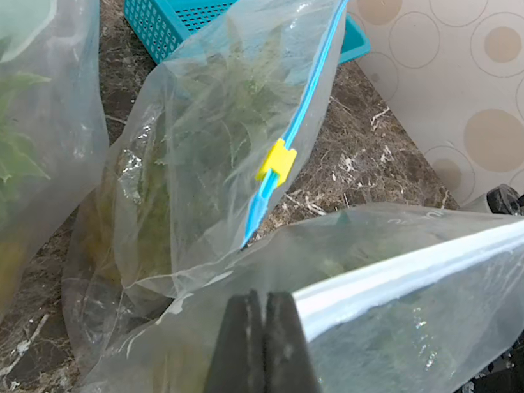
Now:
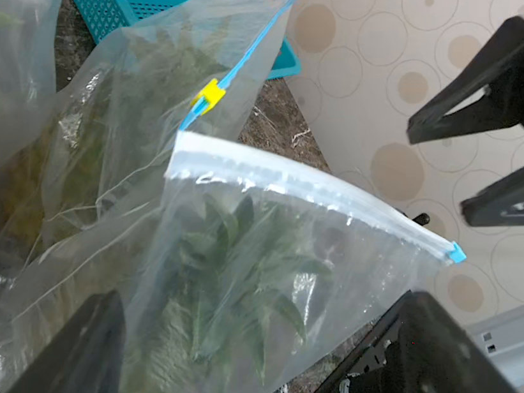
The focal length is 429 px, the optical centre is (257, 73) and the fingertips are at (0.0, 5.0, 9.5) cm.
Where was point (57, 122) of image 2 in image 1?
[117, 171]
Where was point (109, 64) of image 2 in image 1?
[159, 105]
